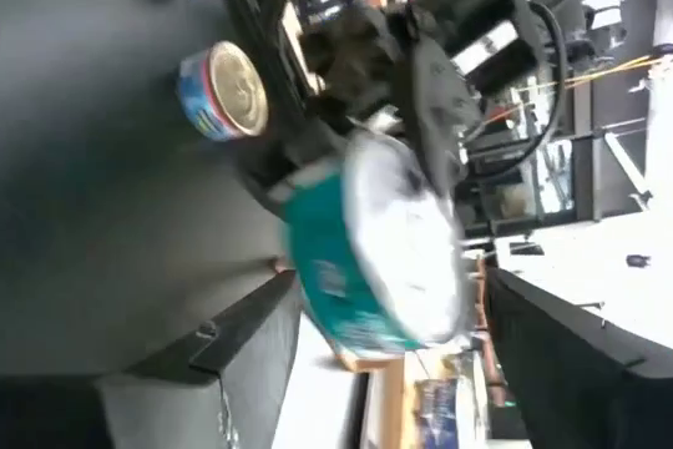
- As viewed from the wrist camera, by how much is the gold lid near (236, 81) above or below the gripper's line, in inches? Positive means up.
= +1.8
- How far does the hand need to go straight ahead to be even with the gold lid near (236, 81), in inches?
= 12.5
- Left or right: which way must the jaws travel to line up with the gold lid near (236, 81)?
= left
